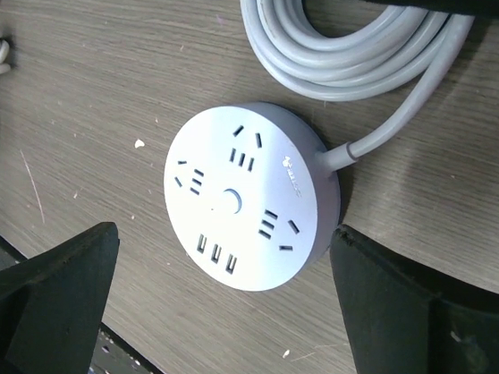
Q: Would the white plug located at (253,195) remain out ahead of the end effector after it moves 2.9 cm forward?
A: yes
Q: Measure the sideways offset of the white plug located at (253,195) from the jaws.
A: right by 0.7 in
